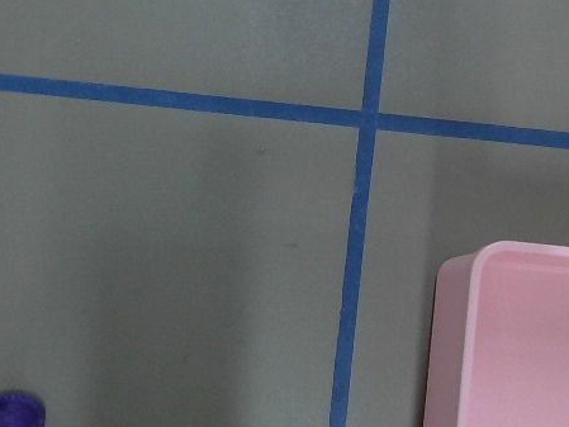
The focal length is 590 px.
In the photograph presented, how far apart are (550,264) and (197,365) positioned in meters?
0.213

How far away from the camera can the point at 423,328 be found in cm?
34.5

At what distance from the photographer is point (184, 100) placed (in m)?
0.356

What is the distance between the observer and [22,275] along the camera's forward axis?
14.00 inches

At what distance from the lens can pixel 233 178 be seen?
353 mm

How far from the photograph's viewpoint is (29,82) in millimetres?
360

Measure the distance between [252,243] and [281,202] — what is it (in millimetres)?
30

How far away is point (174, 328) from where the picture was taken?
0.350 meters

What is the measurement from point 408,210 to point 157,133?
15.7cm

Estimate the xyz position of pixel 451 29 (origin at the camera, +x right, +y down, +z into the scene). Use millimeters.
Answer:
(101, -111, 352)

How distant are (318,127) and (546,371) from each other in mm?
199

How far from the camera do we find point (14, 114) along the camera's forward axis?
1.180 ft

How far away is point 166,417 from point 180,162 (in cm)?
15.2

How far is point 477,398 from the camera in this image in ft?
1.111

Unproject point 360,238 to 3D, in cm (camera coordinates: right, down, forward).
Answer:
(4.6, 1.5, 34.8)

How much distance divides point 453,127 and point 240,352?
7.31 inches

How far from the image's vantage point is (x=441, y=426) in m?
0.284

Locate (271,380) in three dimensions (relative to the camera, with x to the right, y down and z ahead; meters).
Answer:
(-0.007, 0.100, 0.347)
